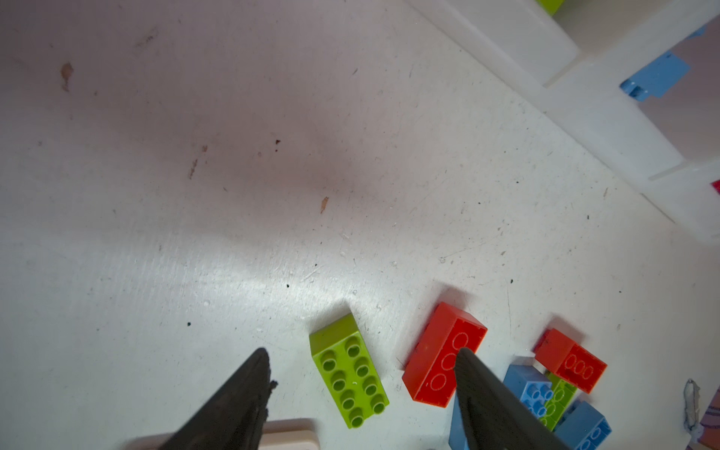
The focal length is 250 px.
If the blue brick located at (x=531, y=386) tows the lime green lego located at (x=341, y=357) behind it, which way is the pair heading in the image, right or left?
right
If a robot mixed up left and right and fetched what it thought was the left one of the blue brick located at (x=531, y=386) and the lime green lego located at (x=341, y=357) in this image, which would it bring, the lime green lego located at (x=341, y=357) or the blue brick located at (x=531, y=386)?
the blue brick
